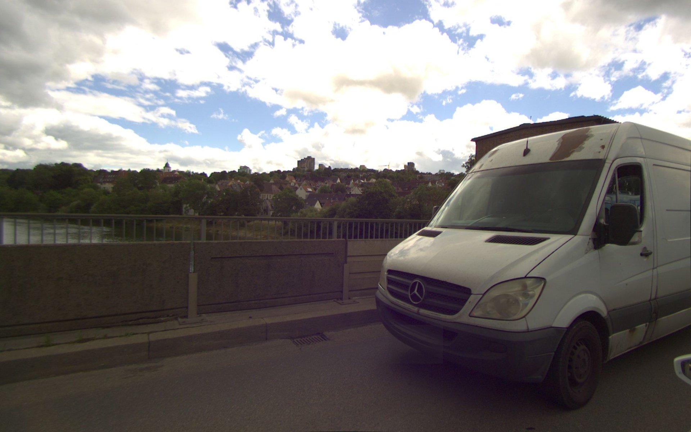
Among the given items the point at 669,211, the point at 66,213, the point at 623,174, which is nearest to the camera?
the point at 623,174

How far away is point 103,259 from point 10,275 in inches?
29.0

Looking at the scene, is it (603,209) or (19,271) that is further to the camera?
(603,209)

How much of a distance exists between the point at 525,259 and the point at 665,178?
7.22 ft

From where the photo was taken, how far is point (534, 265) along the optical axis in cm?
308

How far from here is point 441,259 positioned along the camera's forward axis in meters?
3.89

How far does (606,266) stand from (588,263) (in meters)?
0.22

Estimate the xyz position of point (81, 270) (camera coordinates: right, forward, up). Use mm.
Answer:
(-2752, 3656, -518)

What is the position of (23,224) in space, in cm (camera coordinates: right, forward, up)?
(-424, 463, -8)

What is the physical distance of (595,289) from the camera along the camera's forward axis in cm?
305

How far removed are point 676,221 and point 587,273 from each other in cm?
194

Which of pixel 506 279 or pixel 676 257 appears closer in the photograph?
pixel 506 279

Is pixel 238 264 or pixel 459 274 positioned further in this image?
pixel 238 264

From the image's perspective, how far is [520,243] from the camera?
11.4 ft

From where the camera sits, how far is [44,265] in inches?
138

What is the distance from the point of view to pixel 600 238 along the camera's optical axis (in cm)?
317

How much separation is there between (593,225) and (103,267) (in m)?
4.90

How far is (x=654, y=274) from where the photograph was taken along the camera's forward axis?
143 inches

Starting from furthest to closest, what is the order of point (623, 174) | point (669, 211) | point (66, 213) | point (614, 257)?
point (66, 213) → point (669, 211) → point (623, 174) → point (614, 257)

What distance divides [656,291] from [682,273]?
1.64ft

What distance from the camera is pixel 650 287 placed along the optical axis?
3.61 meters

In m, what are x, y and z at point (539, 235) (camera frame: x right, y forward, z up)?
(1.85, 3.42, -0.16)

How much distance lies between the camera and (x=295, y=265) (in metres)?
4.93
